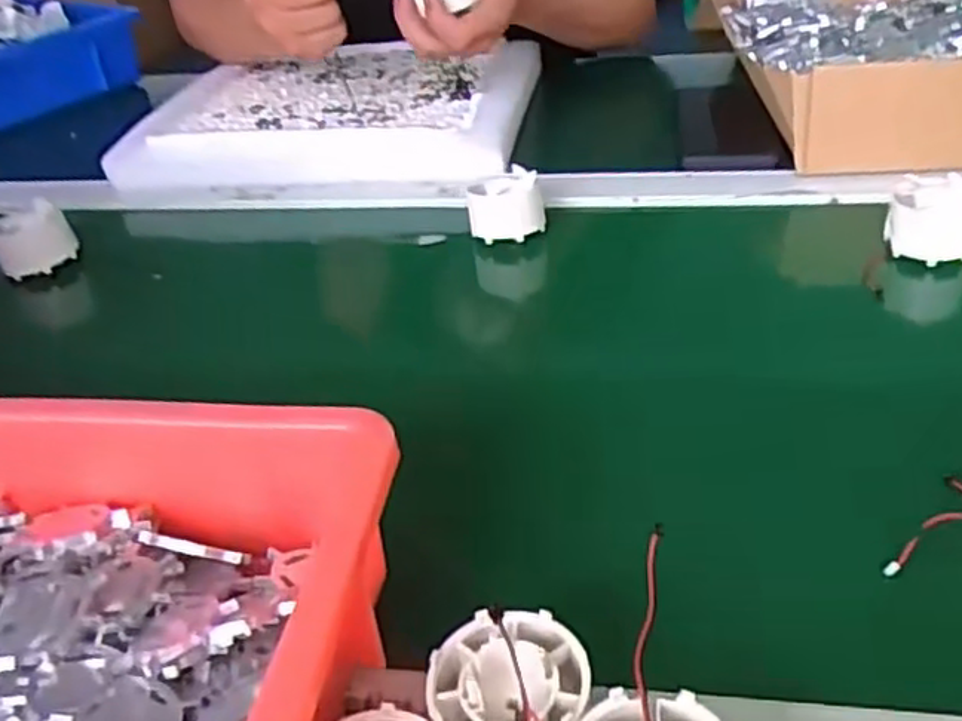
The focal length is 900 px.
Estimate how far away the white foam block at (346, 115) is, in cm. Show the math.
Edge pixels: (133, 126), (524, 115)
True size ≈ 35.5 cm
Size in pixels = √((524 − 133)² + (126 − 115)²) = 391 px
Depth = focal length × true size / size in pixels = 900 × 35.5 / 391 = 81.7 cm
